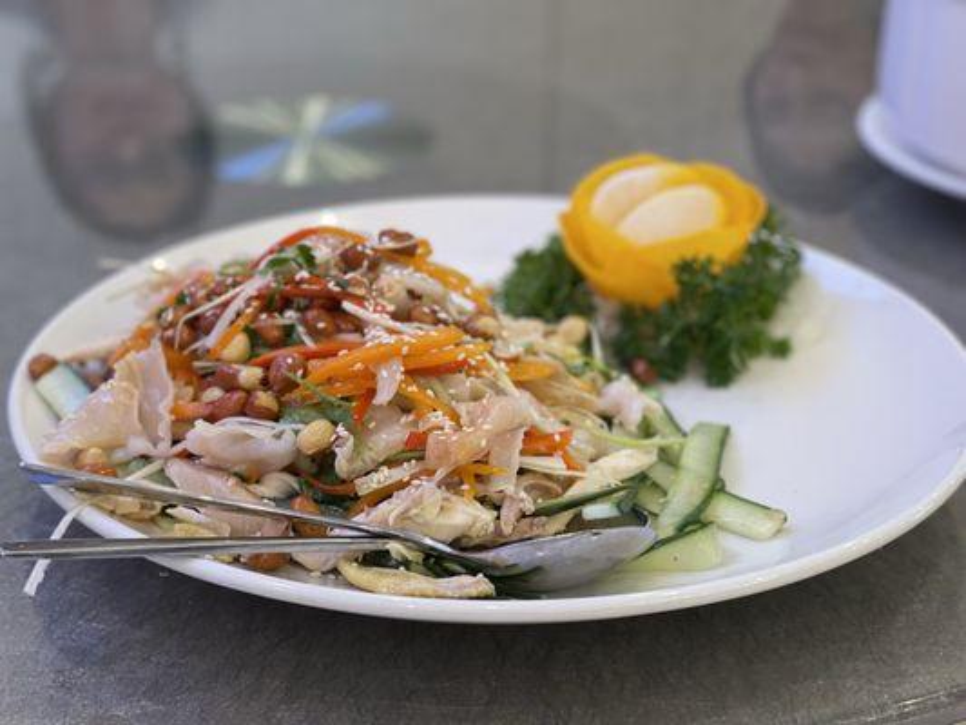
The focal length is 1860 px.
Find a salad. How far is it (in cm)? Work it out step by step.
Pixel: (383, 417)
Opposite edges: (29, 363), (780, 515)
Size in pixels = √((780 - 29)² + (515 - 363)²) = 766 px
True size ≈ 22.1 cm
Depth = focal length · true size / size in pixels = 1860 · 22.1 / 766 = 53.7 cm
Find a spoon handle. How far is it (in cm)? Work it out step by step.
Pixel: (220, 502)
Opposite edges: (20, 466), (466, 557)
Size in pixels = √((466 - 20)² + (557 - 466)²) = 455 px
True size ≈ 12.2 cm
Depth = focal length · true size / size in pixels = 1860 · 12.2 / 455 = 49.9 cm
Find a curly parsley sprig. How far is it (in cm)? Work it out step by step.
Pixel: (684, 319)
Opposite edges: (499, 298), (774, 309)
Size in pixels = √((774 - 499)² + (309 - 298)²) = 275 px
True size ≈ 9.4 cm
Depth = focal length · true size / size in pixels = 1860 · 9.4 / 275 = 63.6 cm
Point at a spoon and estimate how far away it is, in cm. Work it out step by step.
Pixel: (497, 560)
Opposite edges: (8, 544), (638, 555)
Size in pixels = √((638 - 8)² + (555 - 544)²) = 630 px
True size ≈ 16.6 cm
Depth = focal length · true size / size in pixels = 1860 · 16.6 / 630 = 49.0 cm
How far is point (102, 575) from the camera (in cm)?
52.5
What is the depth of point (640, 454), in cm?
55.0
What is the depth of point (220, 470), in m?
0.52
